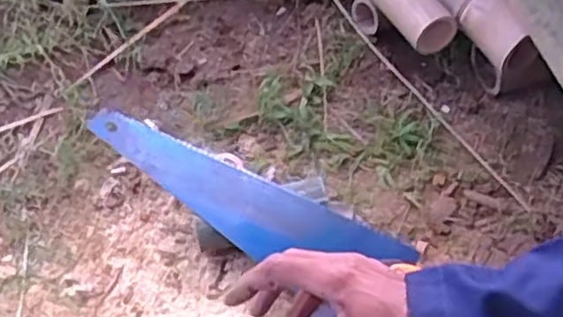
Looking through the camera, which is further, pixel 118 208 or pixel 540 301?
pixel 118 208

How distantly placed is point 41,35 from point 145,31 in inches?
6.42

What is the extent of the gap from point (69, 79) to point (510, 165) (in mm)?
679

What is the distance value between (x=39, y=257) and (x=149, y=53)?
34.7cm

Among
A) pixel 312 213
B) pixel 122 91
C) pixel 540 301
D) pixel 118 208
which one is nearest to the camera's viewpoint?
pixel 540 301

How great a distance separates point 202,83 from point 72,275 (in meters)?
0.33

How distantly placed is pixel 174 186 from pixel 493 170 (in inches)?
16.83

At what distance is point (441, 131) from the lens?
0.95 meters

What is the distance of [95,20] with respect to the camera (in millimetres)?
1105

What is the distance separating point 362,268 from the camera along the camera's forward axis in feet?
1.43

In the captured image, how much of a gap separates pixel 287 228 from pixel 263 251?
38 mm

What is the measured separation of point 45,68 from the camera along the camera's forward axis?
1082 millimetres

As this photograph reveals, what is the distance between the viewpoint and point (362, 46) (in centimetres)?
102.5

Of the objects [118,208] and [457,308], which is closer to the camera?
[457,308]

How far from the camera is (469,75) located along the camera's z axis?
1.00m

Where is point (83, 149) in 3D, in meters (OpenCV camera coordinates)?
(-0.283, -0.015, 0.994)

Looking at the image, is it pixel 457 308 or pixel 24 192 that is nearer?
pixel 457 308

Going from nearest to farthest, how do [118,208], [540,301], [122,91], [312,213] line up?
[540,301], [312,213], [118,208], [122,91]

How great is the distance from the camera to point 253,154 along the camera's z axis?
0.95m

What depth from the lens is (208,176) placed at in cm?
85.1

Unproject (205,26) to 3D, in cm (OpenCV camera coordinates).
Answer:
(-12.5, -21.9, 111.5)

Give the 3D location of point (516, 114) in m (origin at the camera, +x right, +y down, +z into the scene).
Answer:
(0.341, -0.064, 0.958)

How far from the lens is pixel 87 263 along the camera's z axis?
890mm
